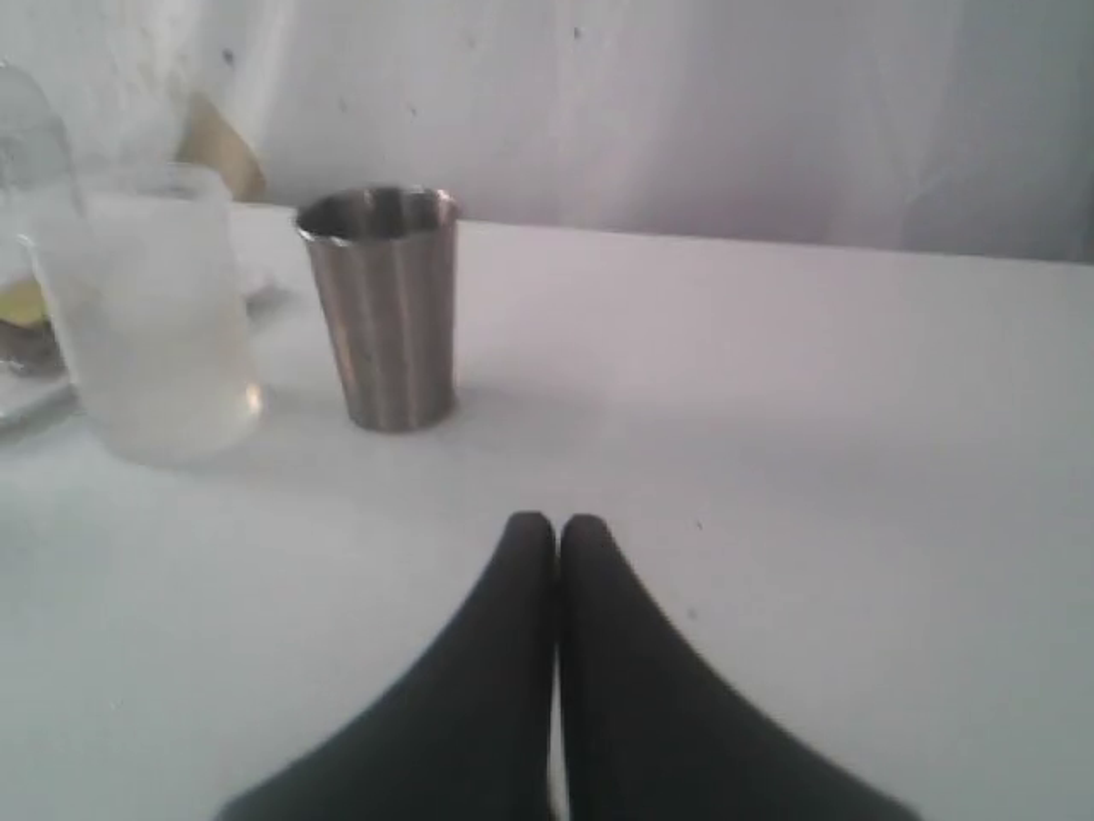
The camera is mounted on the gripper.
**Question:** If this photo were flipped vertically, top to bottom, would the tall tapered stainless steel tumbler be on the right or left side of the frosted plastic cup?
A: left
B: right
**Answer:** B

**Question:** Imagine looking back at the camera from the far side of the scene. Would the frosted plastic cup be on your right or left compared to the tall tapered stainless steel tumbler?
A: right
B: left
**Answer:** A

